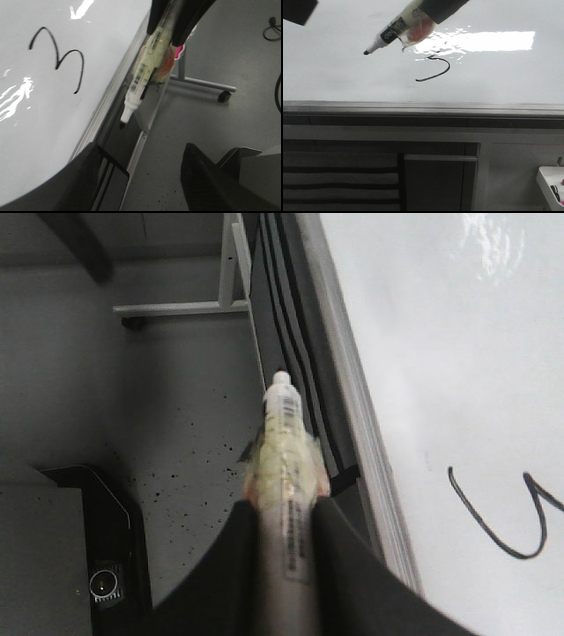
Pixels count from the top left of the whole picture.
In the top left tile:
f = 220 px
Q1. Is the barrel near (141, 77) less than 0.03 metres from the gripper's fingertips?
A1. No.

